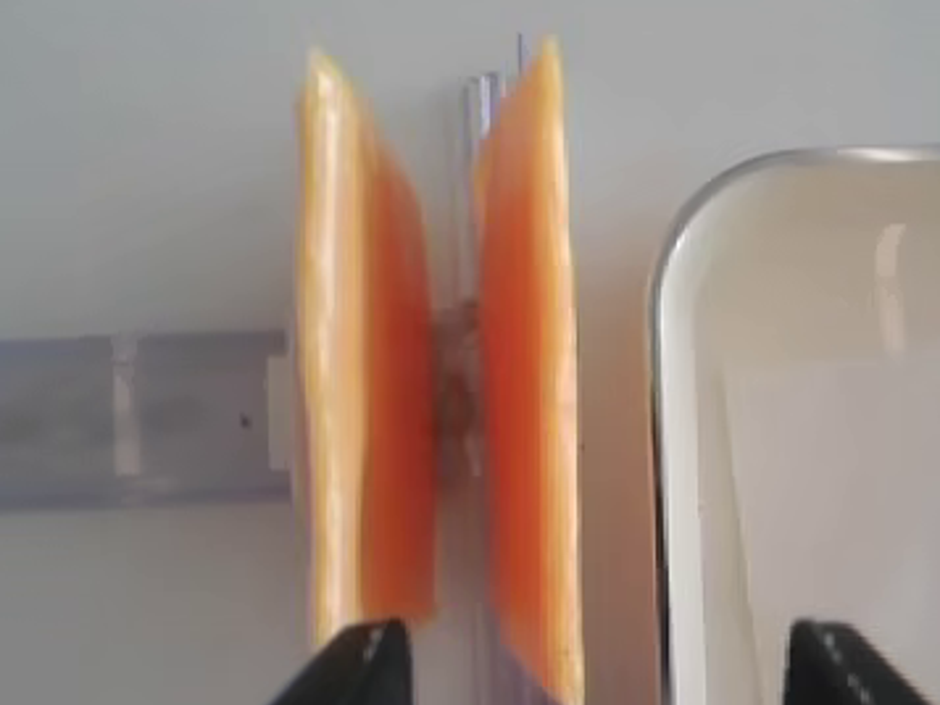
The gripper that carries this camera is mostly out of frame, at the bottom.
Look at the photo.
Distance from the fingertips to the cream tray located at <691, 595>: 141 millimeters.
